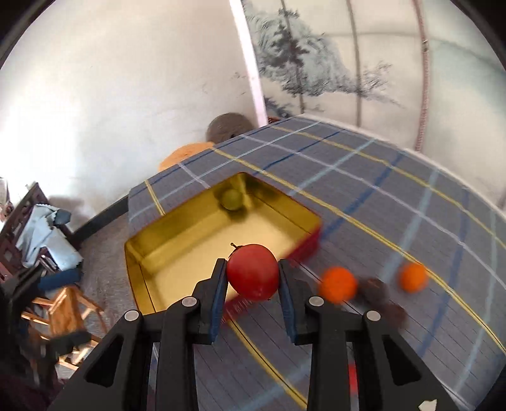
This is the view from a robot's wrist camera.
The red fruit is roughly 28 millimeters across.
